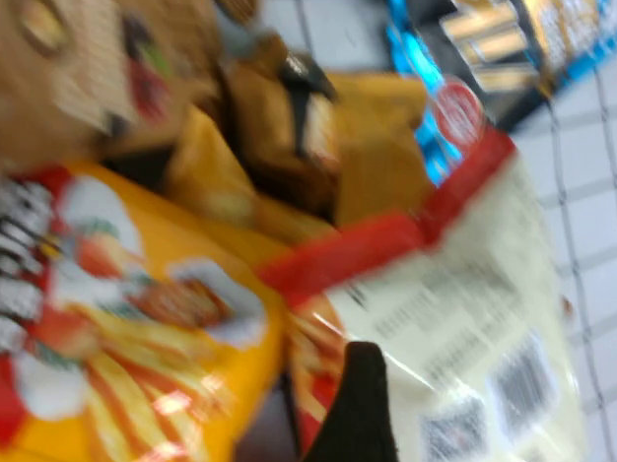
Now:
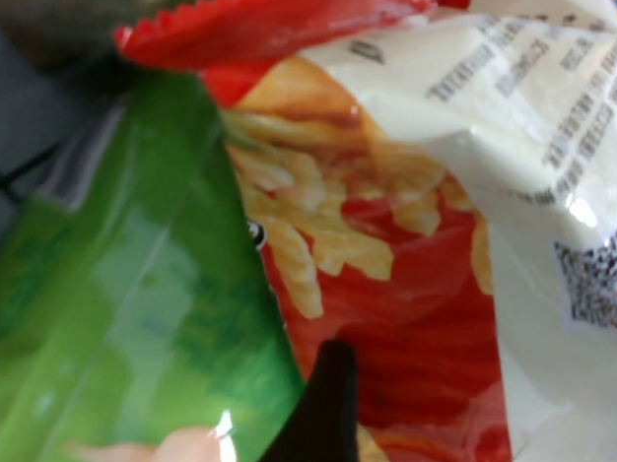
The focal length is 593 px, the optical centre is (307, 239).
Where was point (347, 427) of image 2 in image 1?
on the gripper
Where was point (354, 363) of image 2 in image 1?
on the gripper
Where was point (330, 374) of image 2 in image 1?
on the gripper
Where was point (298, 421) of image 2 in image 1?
on the gripper
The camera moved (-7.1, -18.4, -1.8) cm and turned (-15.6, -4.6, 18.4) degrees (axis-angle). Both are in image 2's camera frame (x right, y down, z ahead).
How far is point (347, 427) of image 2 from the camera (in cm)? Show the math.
In image 1: it moves with the camera, so can't triangulate
Estimated depth ≈ 8.1 cm
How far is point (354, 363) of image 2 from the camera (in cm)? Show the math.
In image 1: it moves with the camera, so can't triangulate
Estimated depth ≈ 10.1 cm
